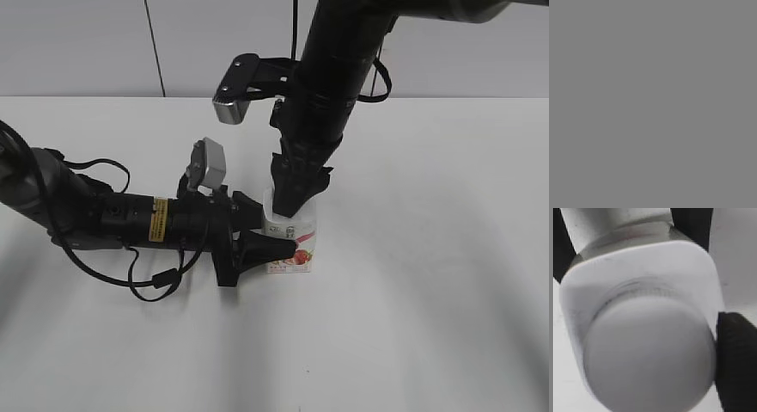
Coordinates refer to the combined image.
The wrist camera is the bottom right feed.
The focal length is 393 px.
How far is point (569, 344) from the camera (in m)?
0.240
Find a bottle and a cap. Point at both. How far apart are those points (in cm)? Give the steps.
Bottle: at (639, 272), depth ≈ 13.3 cm
Cap: at (647, 361), depth ≈ 10.9 cm
Offset in the image plane ≈ 2.4 cm
Depth offset = 13.3 − 10.9 = 2.4 cm
Distance = √(offset in the image plane² + depth offset²) = √(2.4² + 2.4²) = 3.4 cm
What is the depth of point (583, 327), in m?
0.138
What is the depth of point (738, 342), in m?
0.100
